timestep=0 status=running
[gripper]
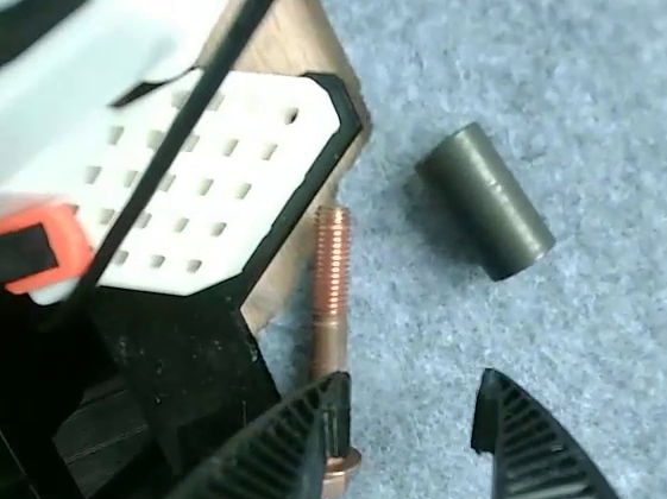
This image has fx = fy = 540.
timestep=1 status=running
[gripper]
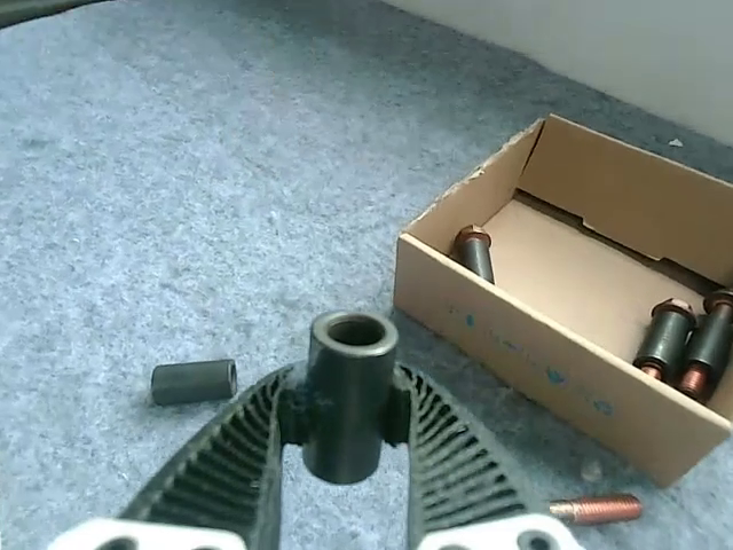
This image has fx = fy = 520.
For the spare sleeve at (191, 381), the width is 1.8 cm.
